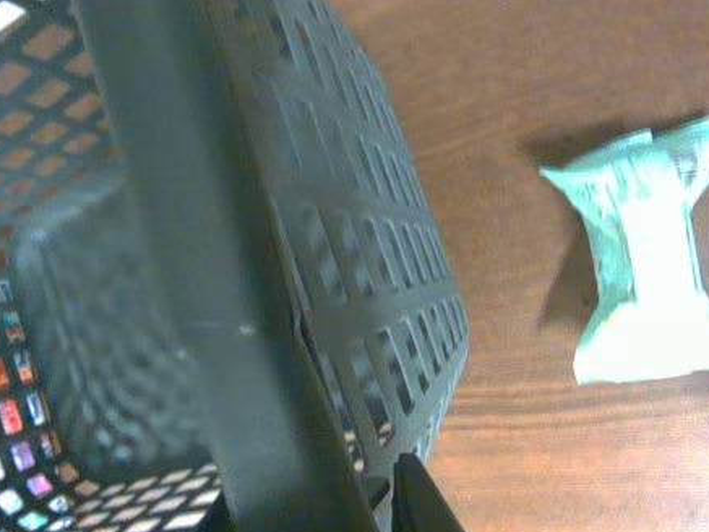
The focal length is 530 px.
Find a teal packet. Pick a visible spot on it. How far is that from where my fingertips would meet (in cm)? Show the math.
Where the fingertips would meet: pixel (336, 482), depth ≈ 9.5 cm
Teal packet: pixel (661, 333), depth ≈ 24.7 cm
Forward = object depth - fingertip depth = 24.7 - 9.5 = 15.2 cm
Right of the fingertips ≈ 15.3 cm
Down from the fingertips ≈ -1.4 cm
Total distance = √(forward² + right² + down²) = √(15.2² + 15.3² + (-1.4)²) = 21.6 cm
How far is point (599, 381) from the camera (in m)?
0.296
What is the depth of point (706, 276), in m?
0.269
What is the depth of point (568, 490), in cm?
30.9
